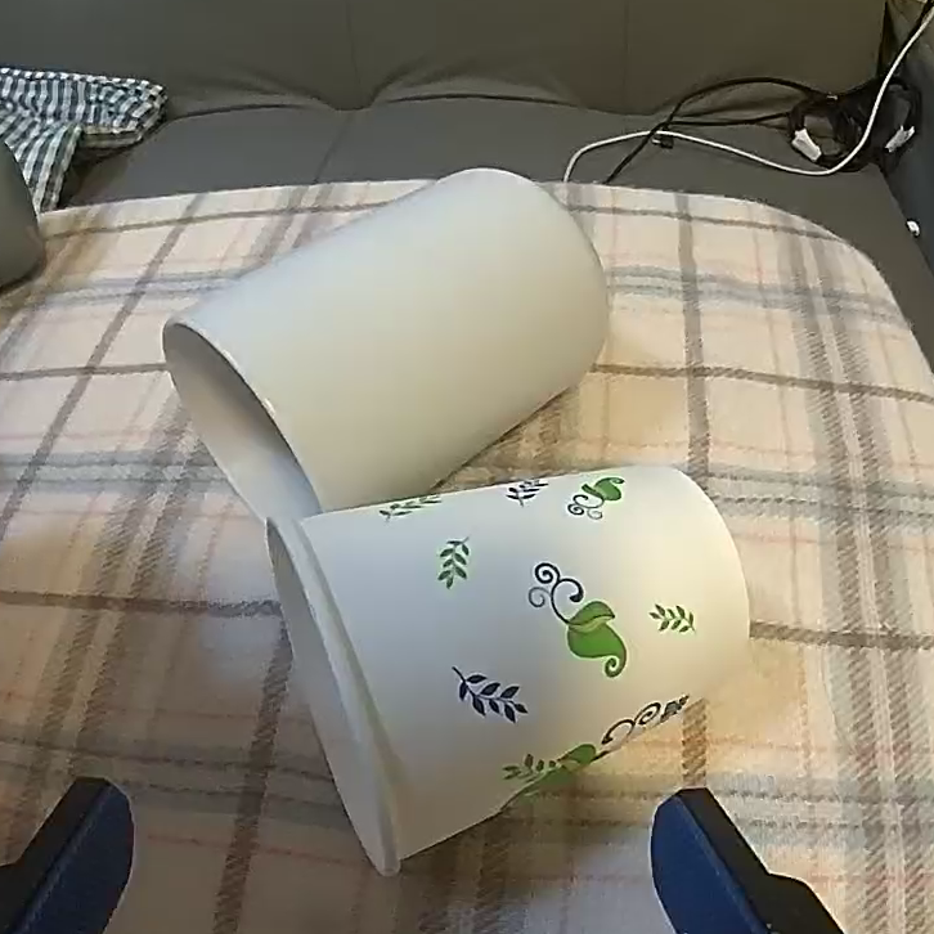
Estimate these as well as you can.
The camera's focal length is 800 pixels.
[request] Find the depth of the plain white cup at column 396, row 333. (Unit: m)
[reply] Approximately 0.167 meters
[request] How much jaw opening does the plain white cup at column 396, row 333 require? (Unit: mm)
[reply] Approximately 66 millimeters
